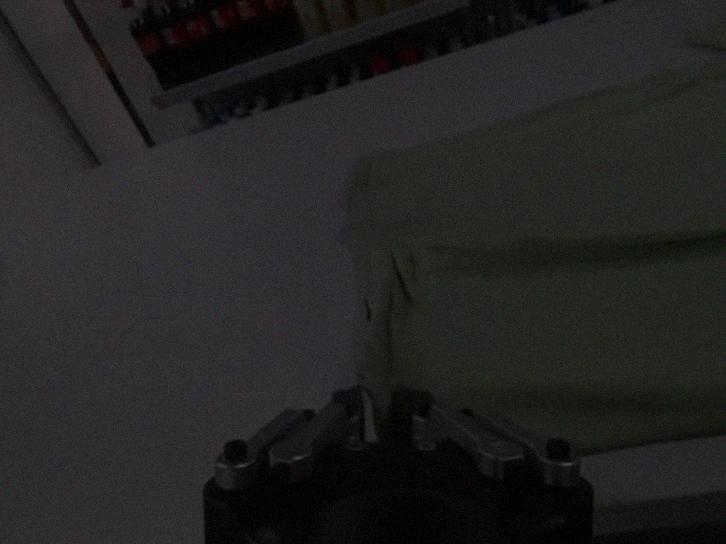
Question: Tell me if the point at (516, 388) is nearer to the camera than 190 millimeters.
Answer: No

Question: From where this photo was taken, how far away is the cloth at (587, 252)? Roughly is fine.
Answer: ~293 millimeters

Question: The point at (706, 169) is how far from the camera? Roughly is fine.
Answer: ~323 millimeters

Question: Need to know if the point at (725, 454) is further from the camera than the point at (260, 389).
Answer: No

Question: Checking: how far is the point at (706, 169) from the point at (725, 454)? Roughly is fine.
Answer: ~203 millimeters

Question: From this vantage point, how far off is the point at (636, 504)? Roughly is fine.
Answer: ~194 millimeters

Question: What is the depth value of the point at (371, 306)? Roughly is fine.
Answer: ~303 millimeters

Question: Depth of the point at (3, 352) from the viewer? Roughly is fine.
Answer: ~407 millimeters

